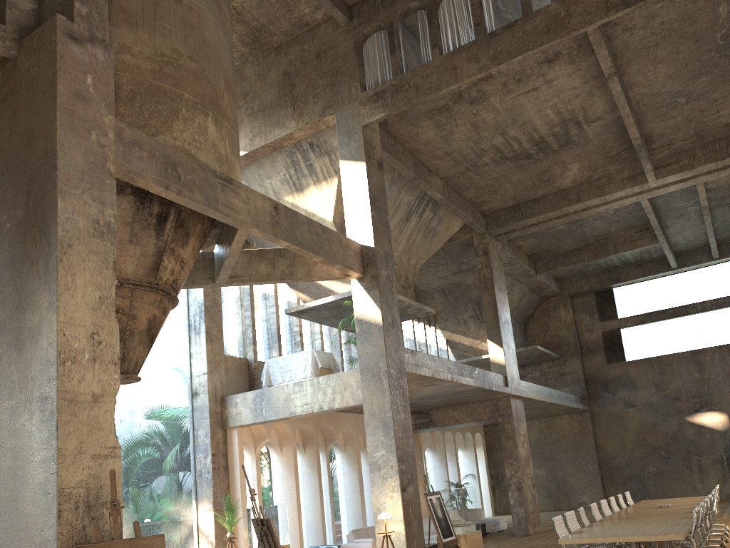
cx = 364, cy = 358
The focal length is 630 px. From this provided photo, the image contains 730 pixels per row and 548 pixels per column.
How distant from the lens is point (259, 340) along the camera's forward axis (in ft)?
117

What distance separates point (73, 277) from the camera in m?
5.62

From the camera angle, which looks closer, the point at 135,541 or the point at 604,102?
the point at 135,541

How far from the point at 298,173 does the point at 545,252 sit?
38.0ft

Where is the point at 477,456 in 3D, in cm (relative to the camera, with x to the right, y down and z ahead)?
(478, 412, 2648)

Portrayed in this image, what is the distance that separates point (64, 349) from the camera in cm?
541

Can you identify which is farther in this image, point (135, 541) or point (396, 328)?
point (396, 328)

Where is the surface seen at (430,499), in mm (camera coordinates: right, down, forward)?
(1147, 2478, 11019)

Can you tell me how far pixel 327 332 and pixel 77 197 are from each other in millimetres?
55485

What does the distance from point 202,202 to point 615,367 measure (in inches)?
828

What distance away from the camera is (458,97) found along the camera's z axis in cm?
1287

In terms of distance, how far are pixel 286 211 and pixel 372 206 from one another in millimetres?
2567

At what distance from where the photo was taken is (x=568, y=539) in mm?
8770

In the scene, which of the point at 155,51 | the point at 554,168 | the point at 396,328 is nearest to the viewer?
the point at 155,51

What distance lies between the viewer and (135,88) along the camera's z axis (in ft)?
27.2

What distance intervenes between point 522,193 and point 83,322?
573 inches

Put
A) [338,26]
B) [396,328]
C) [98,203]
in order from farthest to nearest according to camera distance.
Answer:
[338,26] > [396,328] > [98,203]

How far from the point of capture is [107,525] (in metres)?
5.45

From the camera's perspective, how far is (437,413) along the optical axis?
745 inches

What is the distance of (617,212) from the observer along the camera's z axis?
19.7 m

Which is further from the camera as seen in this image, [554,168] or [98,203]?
[554,168]

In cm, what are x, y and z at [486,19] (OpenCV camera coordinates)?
(227, -634, 1172)

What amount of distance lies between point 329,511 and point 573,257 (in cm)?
1286
